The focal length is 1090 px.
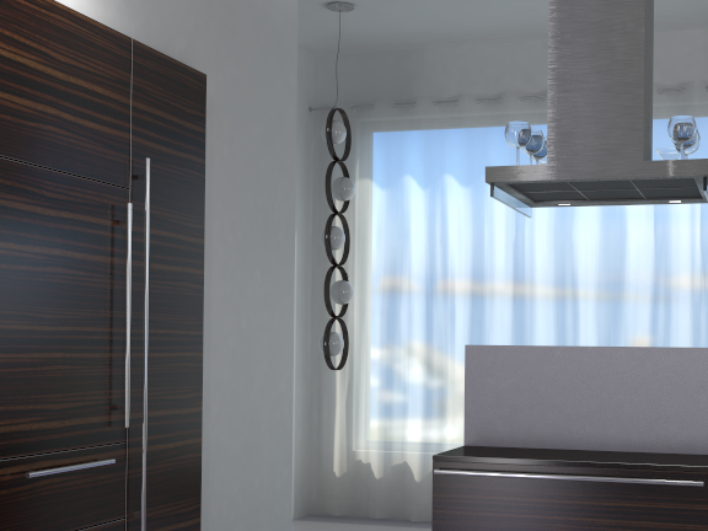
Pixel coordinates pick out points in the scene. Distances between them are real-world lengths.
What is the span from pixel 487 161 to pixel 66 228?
14.4 ft

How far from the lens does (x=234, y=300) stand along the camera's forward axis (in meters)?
5.36

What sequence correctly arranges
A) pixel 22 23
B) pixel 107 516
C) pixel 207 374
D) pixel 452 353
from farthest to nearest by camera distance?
pixel 452 353 > pixel 207 374 > pixel 107 516 > pixel 22 23

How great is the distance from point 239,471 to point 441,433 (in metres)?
2.78

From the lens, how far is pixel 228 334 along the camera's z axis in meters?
5.30

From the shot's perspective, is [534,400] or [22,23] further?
[534,400]

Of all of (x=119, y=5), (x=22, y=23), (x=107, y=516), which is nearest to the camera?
(x=22, y=23)

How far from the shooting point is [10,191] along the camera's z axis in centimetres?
378

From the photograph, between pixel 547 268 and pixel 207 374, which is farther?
pixel 547 268

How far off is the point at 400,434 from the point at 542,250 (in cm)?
171

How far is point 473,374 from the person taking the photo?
4775mm

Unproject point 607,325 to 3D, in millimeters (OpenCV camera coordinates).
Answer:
(1761, 410, 7448)

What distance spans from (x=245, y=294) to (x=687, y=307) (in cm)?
332

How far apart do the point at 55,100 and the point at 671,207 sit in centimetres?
468

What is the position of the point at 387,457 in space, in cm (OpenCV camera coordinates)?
(25, 142, 797)

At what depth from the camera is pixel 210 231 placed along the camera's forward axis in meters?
5.17

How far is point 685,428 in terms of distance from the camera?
14.5ft

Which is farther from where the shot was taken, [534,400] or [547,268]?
[547,268]

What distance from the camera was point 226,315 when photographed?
529 centimetres

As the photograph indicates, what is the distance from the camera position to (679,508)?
3960mm

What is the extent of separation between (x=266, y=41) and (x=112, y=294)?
77.8 inches

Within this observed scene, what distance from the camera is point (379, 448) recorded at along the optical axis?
7.97m

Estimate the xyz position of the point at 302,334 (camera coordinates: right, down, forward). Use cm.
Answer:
(-38, 52, 822)
